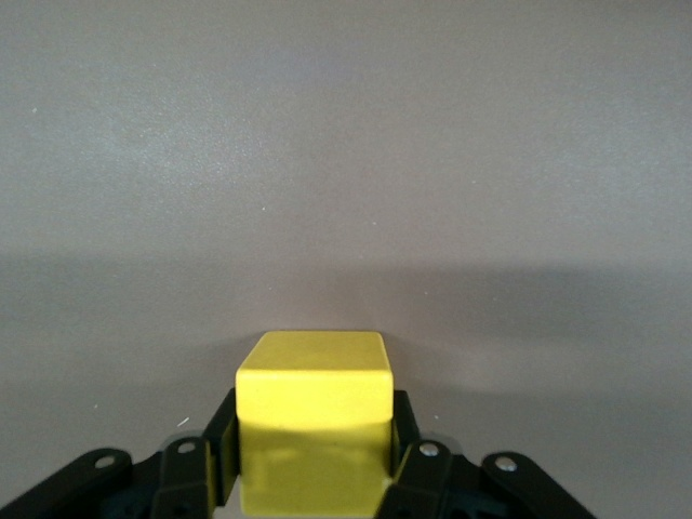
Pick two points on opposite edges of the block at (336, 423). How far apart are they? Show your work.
Physical size ≈ 4.9 cm
Opposite edges: (239, 423), (390, 423)
Size in the image = 390 - 239 = 151 px
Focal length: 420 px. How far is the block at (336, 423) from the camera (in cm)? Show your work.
Distance = focal length * physical size / size in the image = 420 * 4.9 / 151 = 13.6 cm
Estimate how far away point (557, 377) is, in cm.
18.1
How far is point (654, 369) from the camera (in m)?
0.18
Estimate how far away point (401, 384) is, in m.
0.18
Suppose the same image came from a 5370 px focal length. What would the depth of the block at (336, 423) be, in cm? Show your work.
Distance = focal length * physical size / size in the image = 5370 * 4.9 / 151 = 174.3 cm
